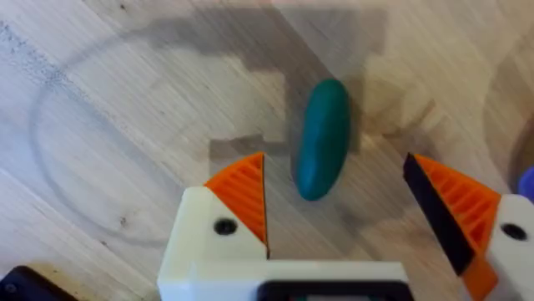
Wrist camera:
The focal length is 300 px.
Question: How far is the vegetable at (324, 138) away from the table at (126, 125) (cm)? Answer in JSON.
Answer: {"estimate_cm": 14.5}

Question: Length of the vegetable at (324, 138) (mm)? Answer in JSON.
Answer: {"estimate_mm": 87}

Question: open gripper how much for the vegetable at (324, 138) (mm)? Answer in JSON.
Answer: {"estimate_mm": 33}

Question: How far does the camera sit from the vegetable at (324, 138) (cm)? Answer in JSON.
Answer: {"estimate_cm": 20.5}

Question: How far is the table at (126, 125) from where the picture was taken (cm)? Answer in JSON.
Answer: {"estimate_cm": 22.5}

